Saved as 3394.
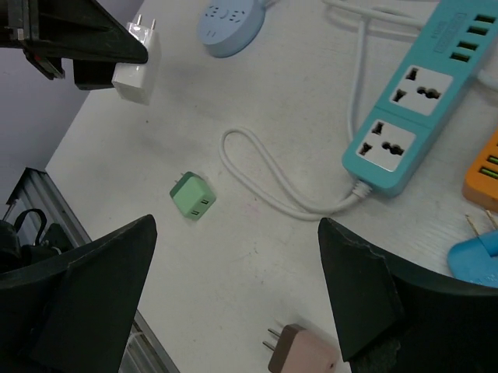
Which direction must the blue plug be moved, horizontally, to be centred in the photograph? left
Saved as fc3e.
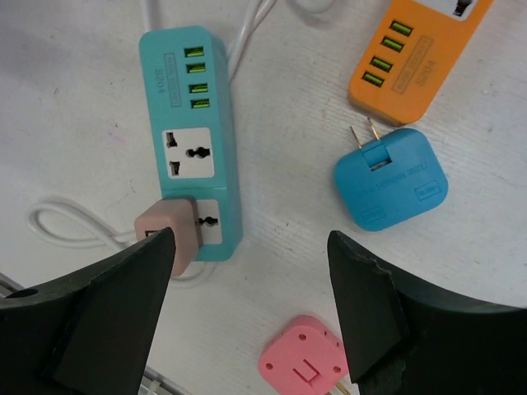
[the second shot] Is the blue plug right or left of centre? right
